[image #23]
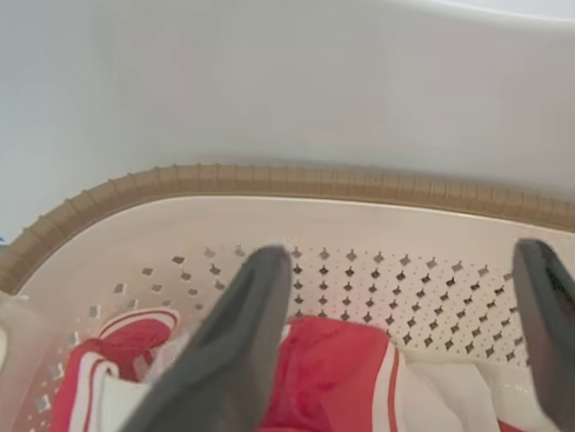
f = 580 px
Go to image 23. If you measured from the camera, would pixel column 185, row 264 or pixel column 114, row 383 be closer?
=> Pixel column 114, row 383
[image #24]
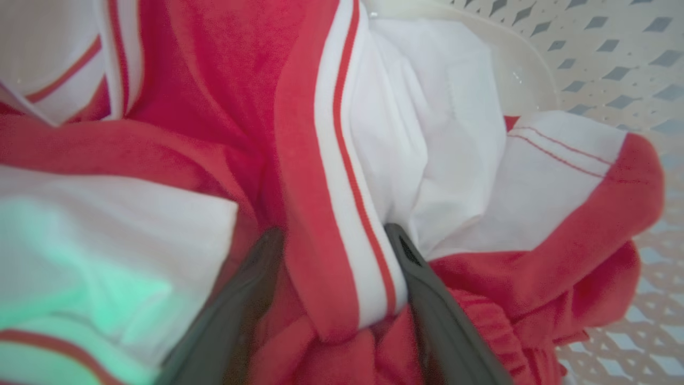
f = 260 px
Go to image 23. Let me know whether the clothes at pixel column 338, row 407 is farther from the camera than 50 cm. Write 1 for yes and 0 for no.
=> 0
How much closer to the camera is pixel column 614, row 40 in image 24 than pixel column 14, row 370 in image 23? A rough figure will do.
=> 7 cm
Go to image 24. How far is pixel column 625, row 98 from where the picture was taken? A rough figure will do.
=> About 15 cm
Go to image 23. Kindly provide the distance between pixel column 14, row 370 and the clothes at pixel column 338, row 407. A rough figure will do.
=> About 13 cm
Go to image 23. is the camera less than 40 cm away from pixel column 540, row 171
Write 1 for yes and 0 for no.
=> 1
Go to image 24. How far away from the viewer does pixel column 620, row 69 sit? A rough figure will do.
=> About 15 cm
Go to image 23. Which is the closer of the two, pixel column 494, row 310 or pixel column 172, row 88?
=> Pixel column 172, row 88
